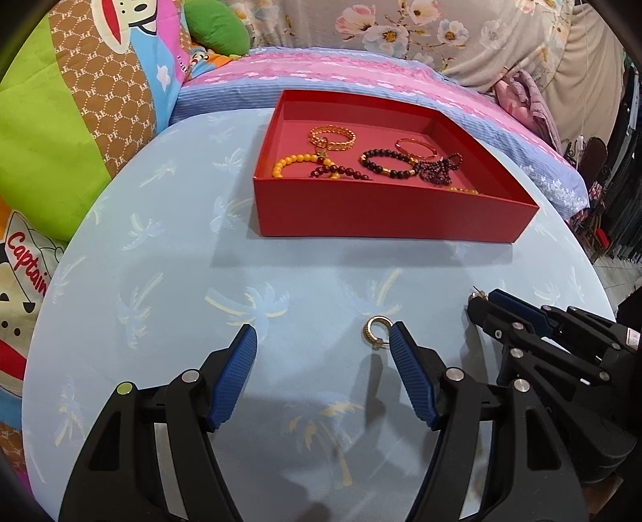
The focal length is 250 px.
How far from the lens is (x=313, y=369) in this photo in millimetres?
121

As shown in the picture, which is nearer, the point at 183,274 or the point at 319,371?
the point at 319,371

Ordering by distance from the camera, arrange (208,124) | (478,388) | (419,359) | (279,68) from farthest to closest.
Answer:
1. (279,68)
2. (208,124)
3. (419,359)
4. (478,388)

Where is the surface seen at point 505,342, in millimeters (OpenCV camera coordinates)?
(100, 44, 101)

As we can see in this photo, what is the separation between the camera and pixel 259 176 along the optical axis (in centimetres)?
14.6

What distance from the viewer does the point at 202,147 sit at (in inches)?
10.23

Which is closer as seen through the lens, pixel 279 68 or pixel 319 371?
pixel 319 371

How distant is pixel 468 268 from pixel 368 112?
0.265 metres

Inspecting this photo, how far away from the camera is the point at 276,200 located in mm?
145

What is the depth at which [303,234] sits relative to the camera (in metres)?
0.171

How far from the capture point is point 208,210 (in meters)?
0.187

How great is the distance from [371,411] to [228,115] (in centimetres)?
42.9

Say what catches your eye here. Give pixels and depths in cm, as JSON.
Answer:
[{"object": "pink-and-blue bedspread", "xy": [361, 77], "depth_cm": 47.6}, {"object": "red box", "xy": [385, 219], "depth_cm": 16.2}, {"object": "table", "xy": [160, 312], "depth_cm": 12.9}]

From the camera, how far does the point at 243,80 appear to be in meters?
0.379

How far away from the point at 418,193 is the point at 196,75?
0.633 meters

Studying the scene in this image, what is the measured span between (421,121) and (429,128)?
0.060 ft

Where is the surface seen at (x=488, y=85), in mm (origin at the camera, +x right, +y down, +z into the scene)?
(850, -888, 790)

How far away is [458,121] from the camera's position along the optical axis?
1.342ft
